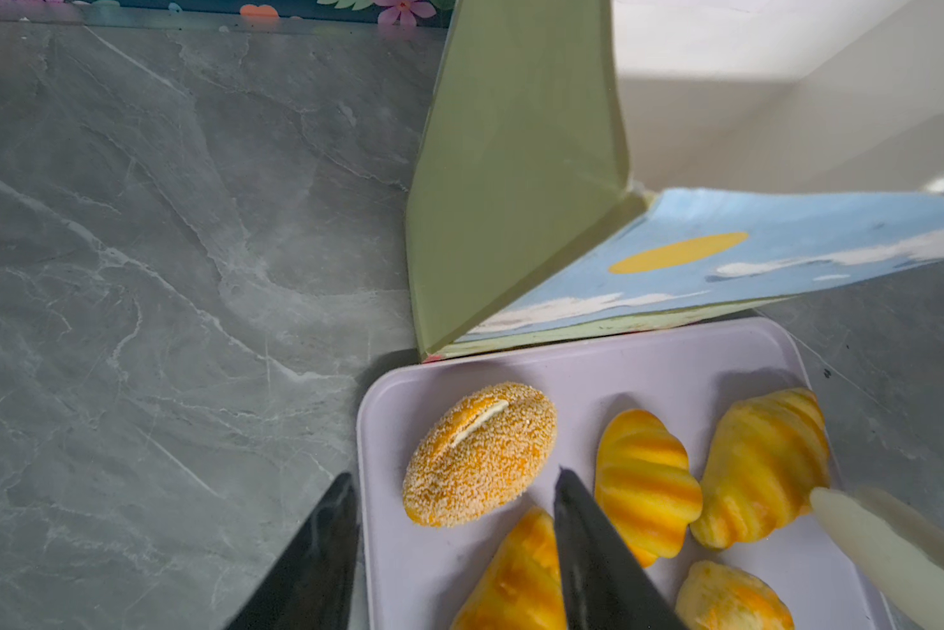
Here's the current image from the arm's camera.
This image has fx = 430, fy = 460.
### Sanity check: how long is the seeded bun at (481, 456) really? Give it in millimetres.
109 millimeters

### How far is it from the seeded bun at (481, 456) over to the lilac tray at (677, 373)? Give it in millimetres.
198 millimeters

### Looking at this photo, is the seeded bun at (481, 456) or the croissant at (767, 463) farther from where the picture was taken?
the croissant

